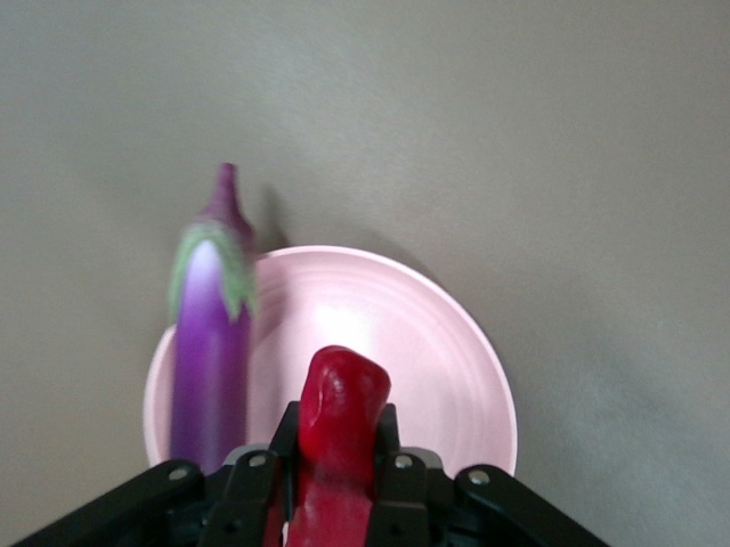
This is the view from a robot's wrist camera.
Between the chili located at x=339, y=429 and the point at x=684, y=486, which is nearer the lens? the chili located at x=339, y=429
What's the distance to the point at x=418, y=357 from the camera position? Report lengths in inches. 9.4 in
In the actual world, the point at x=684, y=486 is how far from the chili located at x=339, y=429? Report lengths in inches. 8.6 in
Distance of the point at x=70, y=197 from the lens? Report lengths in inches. 10.3 in
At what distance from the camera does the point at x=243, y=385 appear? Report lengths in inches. 8.3 in
